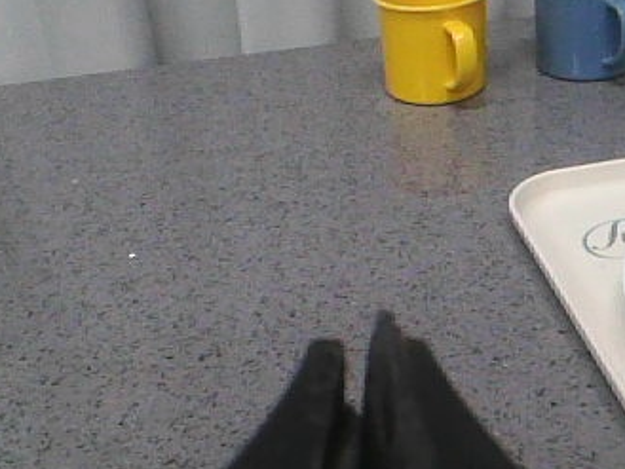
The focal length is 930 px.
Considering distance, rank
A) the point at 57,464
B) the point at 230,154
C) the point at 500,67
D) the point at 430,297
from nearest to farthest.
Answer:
the point at 57,464
the point at 430,297
the point at 230,154
the point at 500,67

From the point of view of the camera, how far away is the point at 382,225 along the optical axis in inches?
18.69

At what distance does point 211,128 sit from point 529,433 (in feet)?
1.120

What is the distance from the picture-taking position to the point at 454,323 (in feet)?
1.296

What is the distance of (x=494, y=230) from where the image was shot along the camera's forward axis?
1.497 feet

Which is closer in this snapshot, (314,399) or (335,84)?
(314,399)

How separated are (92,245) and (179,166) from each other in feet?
0.304

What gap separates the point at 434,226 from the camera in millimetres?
467

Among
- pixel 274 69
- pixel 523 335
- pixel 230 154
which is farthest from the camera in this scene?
pixel 274 69

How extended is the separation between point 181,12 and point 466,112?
26.1 cm

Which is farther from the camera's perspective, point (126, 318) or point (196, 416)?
point (126, 318)

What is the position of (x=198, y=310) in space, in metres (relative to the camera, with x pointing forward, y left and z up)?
(0.427, 0.051, -0.034)

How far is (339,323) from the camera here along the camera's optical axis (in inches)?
15.97

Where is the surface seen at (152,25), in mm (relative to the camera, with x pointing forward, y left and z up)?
(724, 123, 162)

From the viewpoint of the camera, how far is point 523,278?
418 millimetres

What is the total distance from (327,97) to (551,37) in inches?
6.12

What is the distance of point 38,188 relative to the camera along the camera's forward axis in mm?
560

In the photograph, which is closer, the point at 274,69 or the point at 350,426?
the point at 350,426

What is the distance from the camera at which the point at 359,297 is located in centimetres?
42.0

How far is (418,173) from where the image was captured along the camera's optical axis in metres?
0.520

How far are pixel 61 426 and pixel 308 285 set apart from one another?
0.124m

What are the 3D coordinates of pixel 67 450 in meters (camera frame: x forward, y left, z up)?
(0.359, 0.091, -0.080)

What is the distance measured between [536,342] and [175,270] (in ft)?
0.592
